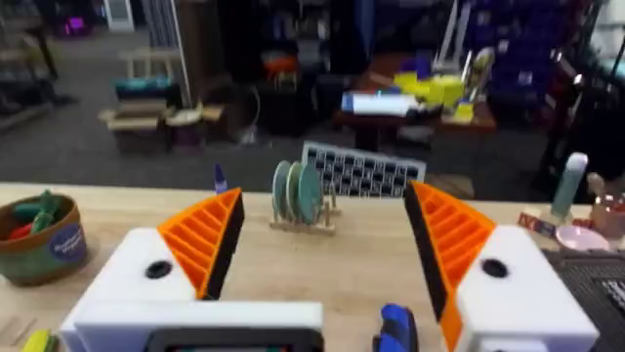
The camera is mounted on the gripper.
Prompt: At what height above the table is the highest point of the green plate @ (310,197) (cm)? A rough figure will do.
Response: 11 centimetres

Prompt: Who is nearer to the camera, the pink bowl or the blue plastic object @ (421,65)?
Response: the pink bowl

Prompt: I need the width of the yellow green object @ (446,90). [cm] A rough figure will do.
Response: 15 centimetres

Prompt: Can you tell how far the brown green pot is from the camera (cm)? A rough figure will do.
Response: 57 centimetres

